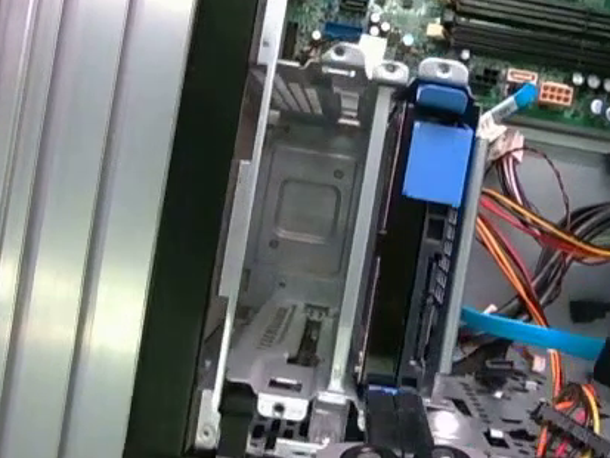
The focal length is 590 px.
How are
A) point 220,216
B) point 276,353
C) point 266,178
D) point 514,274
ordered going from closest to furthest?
point 220,216, point 276,353, point 514,274, point 266,178

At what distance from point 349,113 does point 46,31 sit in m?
0.196

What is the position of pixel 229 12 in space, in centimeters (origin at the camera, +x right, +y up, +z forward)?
(-2.4, 6.8, 18.2)

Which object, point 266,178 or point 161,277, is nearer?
point 161,277

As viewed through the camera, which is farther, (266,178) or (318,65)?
(266,178)

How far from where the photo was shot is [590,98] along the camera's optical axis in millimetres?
324

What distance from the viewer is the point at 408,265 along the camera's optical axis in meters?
0.204

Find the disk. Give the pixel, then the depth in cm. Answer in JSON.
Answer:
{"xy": [405, 274], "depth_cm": 20.4}

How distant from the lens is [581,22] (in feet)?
1.038

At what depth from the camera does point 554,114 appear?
0.328 meters

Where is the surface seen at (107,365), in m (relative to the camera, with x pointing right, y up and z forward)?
(-0.121, -0.084, 0.377)

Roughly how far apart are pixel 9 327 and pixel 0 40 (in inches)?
6.93

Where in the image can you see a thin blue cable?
(550, 343)

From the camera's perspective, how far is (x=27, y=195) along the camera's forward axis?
372mm

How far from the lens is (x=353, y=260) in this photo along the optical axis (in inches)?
8.07

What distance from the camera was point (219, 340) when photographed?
0.645ft

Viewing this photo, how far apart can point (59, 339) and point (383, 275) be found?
9.96 inches

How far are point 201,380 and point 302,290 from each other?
0.544 ft

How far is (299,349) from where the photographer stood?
261mm
